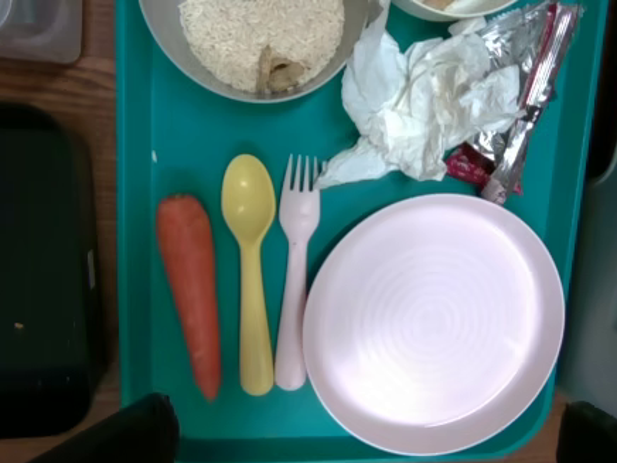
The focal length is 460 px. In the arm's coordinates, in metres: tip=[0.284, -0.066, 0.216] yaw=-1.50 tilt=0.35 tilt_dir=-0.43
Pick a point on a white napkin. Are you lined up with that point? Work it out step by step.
White napkin: at (422, 99)
Spot straight below the gripper: (310, 256)
Error right in the image: about 0.064 m
Error up in the image: about 0.099 m
Image right, in the arm's axes = (cos(yaw), sin(yaw)) = (cos(-1.50), sin(-1.50)) = (0.071, -0.997)
Image up, in the arm's axes = (-sin(yaw), cos(yaw)) = (0.997, 0.071)
Move = error right * image right + error up * image up = 0.064 * (0.071, -0.997) + 0.099 * (0.997, 0.071) = (0.103, -0.057) m
Goal = tip + move = (0.284, -0.066) + (0.103, -0.057) = (0.387, -0.123) m
Distance to move = sqrt(0.103^2 + (-0.057)^2) = 0.118 m
Lined up (within 0.02 m)? 0.118 >= 0.02, so no
